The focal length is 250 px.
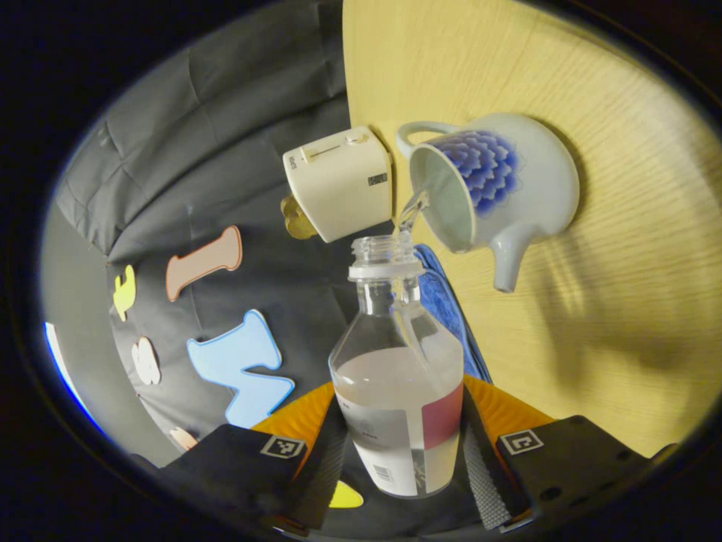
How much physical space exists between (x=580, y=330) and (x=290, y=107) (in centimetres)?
68.1

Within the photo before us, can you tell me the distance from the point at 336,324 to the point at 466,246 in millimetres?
442

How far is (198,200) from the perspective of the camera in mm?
508

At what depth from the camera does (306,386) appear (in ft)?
1.609

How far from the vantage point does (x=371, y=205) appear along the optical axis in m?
0.434

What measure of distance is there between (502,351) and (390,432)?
272 millimetres

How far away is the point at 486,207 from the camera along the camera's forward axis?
9.2 cm

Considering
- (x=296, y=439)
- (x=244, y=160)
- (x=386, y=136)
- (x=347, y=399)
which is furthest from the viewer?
(x=244, y=160)

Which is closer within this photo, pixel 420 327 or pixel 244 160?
pixel 420 327

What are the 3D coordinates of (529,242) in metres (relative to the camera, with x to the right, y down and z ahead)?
(0.087, -0.018, 0.102)

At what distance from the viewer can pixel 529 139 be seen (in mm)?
80

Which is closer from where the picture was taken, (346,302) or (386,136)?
(386,136)

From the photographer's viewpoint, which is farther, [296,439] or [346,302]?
[346,302]

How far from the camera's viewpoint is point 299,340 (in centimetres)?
51.0

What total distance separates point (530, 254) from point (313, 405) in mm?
196

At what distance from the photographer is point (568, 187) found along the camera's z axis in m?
0.080

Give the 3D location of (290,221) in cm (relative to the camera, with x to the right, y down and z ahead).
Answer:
(-13.8, -10.7, 44.2)

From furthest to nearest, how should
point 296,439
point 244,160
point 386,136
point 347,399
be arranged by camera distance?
point 244,160 > point 386,136 > point 347,399 > point 296,439

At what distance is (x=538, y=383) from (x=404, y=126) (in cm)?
33.7

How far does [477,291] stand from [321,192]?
0.281 m

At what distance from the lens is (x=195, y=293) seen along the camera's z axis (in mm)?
566

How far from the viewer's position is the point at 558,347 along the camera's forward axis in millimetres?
155

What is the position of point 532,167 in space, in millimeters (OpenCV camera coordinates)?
(79, -58, 83)
